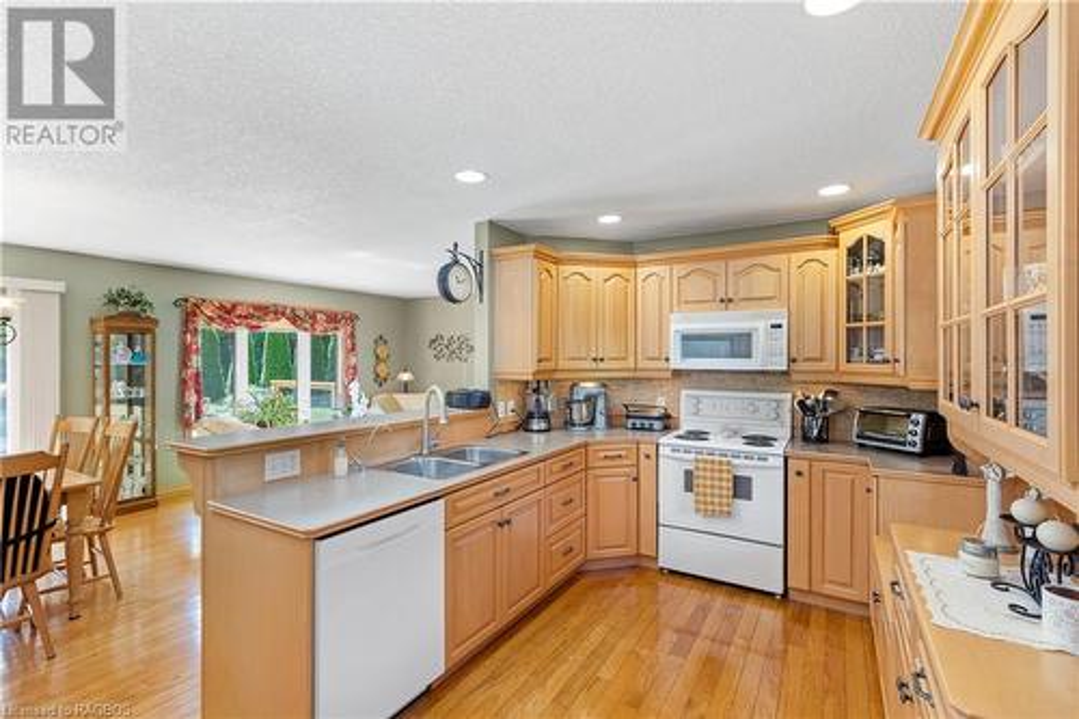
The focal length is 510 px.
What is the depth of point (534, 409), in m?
3.895
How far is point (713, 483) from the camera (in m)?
3.146
